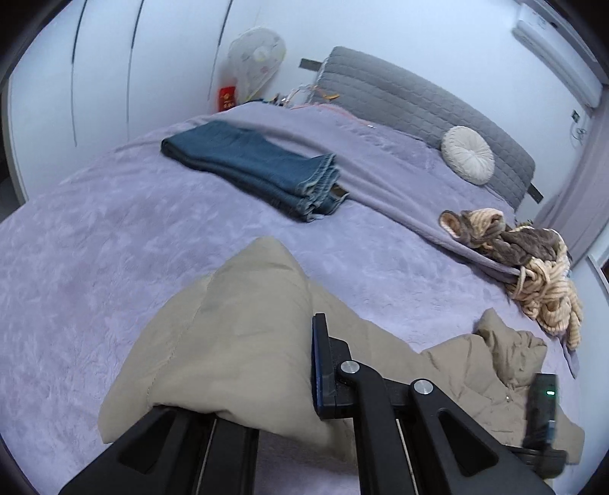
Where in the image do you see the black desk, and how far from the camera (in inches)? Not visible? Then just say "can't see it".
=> can't see it
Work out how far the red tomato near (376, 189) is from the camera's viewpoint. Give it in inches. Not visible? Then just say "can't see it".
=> can't see it
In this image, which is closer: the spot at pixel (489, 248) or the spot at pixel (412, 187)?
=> The spot at pixel (489, 248) is closer to the camera.
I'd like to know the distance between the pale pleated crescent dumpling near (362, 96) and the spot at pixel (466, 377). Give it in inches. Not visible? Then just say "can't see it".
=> can't see it
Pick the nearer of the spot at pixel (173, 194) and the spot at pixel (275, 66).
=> The spot at pixel (173, 194).
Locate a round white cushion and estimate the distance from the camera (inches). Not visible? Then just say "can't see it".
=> (468, 154), 39.5 inches
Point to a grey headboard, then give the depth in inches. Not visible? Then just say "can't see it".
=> (400, 95), 43.7 inches
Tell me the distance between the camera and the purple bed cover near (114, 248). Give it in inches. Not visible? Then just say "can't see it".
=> Somewhere near 9.7 inches.
